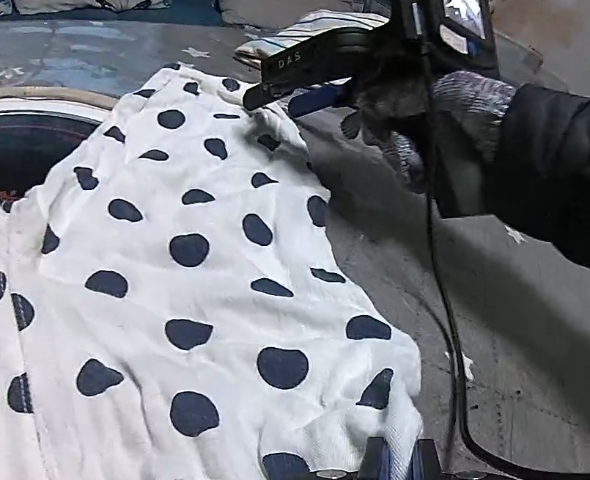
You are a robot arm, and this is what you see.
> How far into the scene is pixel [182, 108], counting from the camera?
Around 419 millimeters
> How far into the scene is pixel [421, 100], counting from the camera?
Around 342 millimeters
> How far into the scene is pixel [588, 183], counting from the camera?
Around 289 millimeters
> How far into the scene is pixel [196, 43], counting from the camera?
Around 579 millimeters
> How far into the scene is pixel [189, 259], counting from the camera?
Around 283 millimeters
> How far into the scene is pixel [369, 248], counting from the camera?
Around 350 millimeters
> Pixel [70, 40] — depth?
Around 497 millimeters
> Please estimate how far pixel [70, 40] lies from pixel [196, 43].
Around 144 millimeters
